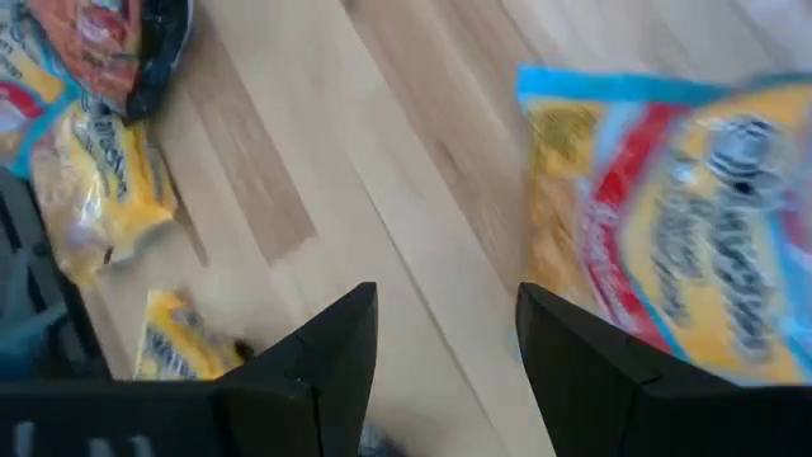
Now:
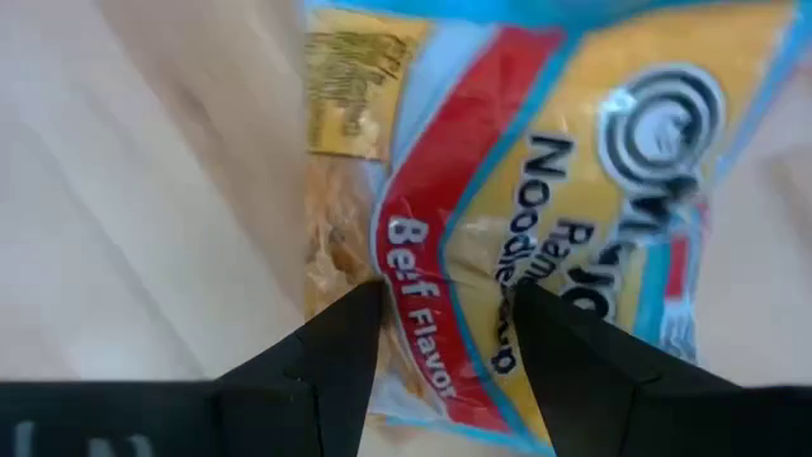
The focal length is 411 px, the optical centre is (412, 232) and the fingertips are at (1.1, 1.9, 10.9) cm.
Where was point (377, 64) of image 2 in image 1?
[577, 127]
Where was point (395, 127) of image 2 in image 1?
[593, 157]
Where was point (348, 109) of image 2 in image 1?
[561, 151]
